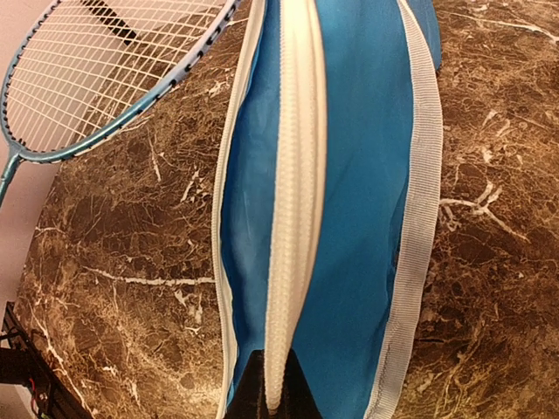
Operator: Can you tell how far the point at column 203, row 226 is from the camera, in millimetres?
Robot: about 293 mm
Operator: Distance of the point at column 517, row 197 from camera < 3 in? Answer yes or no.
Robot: no
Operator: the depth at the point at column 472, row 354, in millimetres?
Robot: about 158 mm
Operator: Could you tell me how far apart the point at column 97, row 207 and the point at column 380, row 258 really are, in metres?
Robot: about 0.391 m
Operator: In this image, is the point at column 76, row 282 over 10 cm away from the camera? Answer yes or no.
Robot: yes
